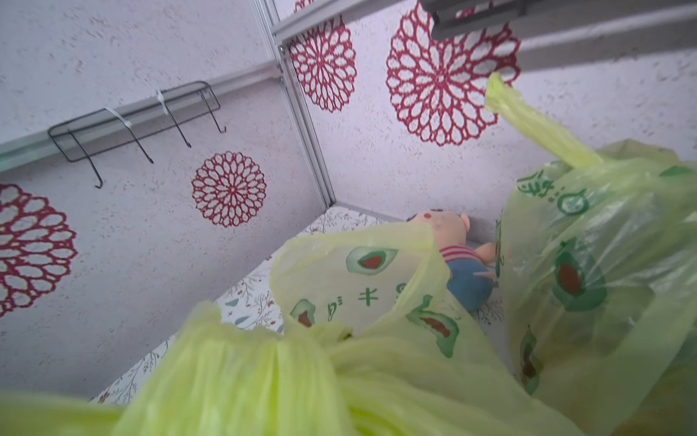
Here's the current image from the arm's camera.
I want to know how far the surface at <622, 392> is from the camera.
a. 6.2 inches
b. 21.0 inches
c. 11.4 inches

a

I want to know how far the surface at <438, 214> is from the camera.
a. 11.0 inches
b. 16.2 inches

b

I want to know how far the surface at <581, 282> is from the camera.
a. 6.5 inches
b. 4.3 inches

a

